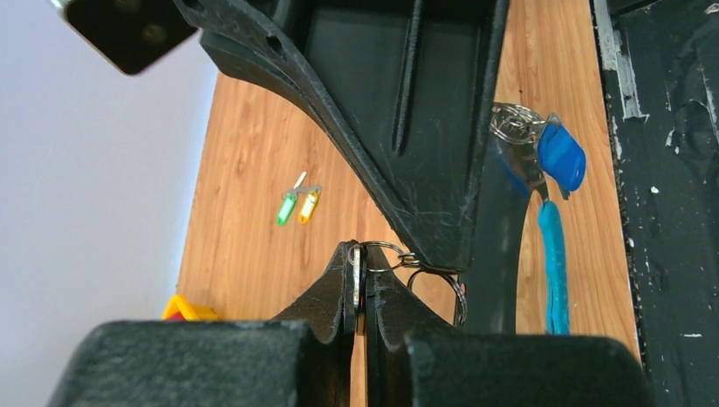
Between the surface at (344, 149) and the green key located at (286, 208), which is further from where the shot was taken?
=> the green key located at (286, 208)
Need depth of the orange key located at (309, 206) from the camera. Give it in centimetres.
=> 52.8 cm
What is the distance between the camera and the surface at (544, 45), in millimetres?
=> 376 mm
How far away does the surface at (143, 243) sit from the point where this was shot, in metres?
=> 0.699 m
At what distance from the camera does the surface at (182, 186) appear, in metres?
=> 0.771 m
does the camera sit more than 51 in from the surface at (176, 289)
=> no
